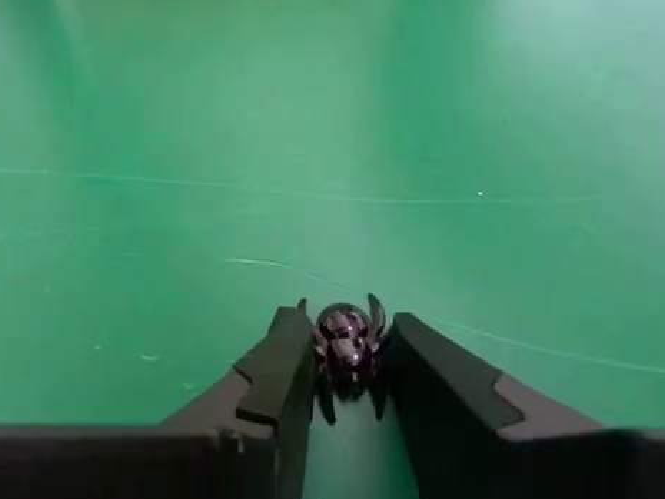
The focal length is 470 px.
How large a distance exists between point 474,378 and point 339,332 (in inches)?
1.26

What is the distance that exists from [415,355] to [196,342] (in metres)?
0.047

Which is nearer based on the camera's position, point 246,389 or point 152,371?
point 246,389

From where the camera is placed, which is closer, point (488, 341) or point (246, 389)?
point (246, 389)

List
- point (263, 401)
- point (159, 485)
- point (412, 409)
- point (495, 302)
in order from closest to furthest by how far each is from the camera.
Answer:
point (159, 485) → point (263, 401) → point (412, 409) → point (495, 302)

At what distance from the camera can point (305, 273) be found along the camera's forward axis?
10.9cm

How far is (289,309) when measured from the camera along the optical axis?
0.340ft

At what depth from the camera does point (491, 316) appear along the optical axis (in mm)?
109

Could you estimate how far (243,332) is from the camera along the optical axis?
0.327ft

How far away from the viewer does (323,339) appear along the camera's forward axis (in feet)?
0.317

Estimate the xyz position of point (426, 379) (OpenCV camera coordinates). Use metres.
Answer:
(0.016, 0.022, 0.079)

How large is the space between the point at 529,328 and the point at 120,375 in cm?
9.1

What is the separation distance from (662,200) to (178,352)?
131 mm

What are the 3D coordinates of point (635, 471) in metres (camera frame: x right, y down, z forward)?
(0.023, 0.017, 0.037)

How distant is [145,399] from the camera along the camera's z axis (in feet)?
0.308

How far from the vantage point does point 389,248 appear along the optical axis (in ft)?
0.379

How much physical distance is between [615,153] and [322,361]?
4.16 inches

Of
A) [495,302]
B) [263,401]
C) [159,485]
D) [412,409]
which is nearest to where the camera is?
[159,485]

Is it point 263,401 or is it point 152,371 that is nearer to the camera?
point 263,401

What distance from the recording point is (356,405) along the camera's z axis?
0.312 ft

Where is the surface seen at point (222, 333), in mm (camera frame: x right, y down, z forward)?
(-24, 18, 99)

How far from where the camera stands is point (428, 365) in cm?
7.8
